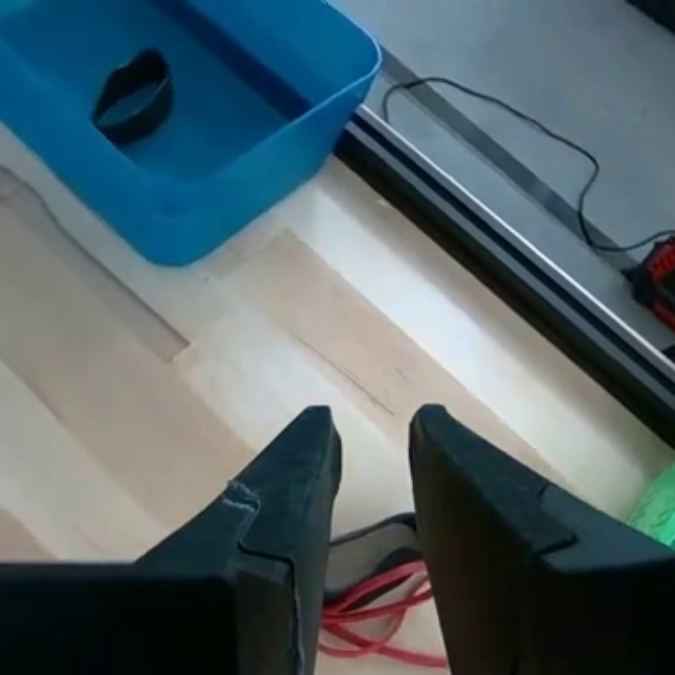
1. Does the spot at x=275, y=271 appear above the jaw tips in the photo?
Yes.
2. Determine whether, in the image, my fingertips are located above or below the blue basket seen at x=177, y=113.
Below.
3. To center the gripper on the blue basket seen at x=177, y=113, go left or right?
Left.
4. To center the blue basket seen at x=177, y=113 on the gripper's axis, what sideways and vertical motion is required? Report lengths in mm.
83mm to the left, then 51mm up.
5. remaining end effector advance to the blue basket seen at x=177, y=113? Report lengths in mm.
Around 223mm.
